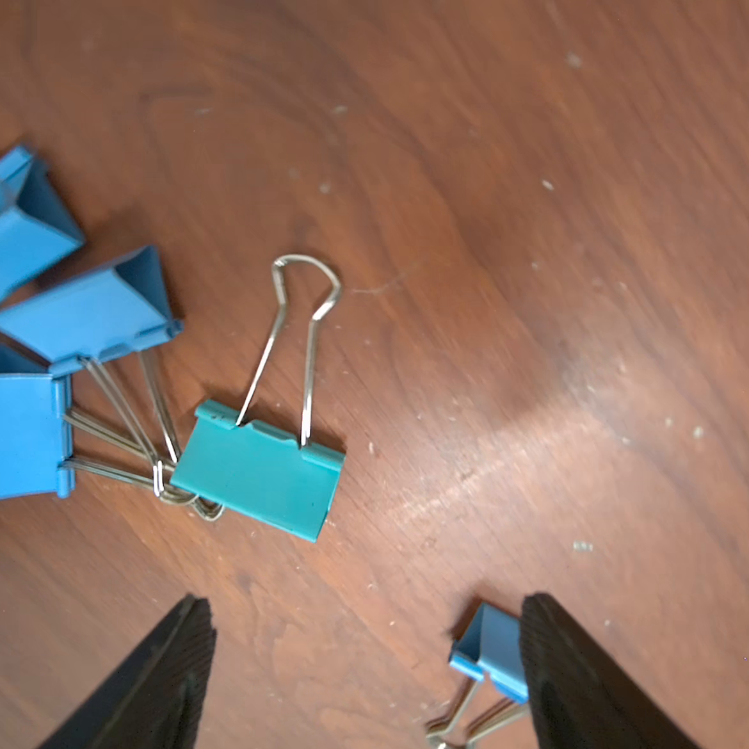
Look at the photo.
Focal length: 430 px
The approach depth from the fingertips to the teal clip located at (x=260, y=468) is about 51 mm.
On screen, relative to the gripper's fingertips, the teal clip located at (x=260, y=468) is higher.
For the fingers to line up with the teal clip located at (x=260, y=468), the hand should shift 37 mm left.
